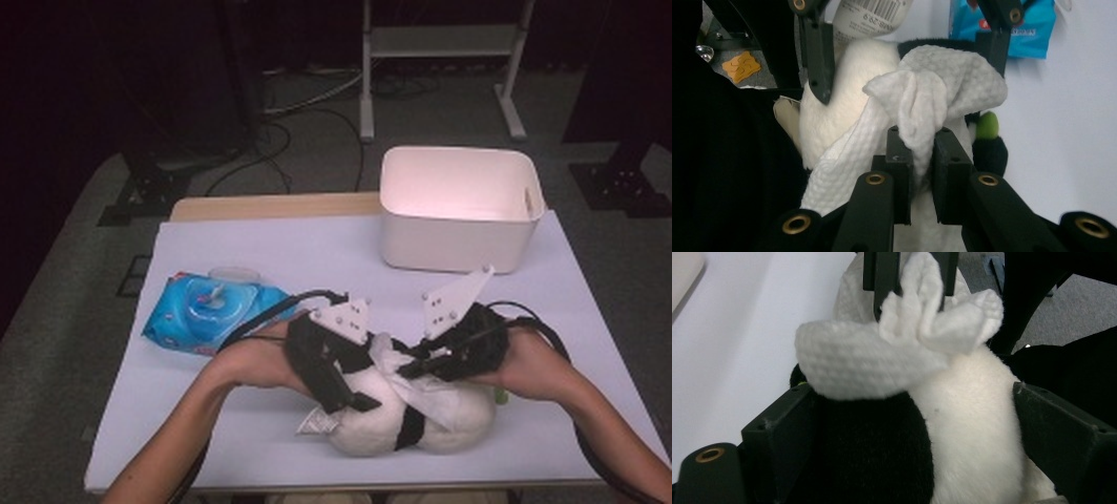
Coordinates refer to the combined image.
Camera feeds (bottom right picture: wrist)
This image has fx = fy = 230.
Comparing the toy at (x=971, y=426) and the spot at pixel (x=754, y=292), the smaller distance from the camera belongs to the toy at (x=971, y=426).
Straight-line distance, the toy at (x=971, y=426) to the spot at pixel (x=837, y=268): 12.0 inches.
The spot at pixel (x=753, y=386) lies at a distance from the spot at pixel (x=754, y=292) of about 5.4 inches.
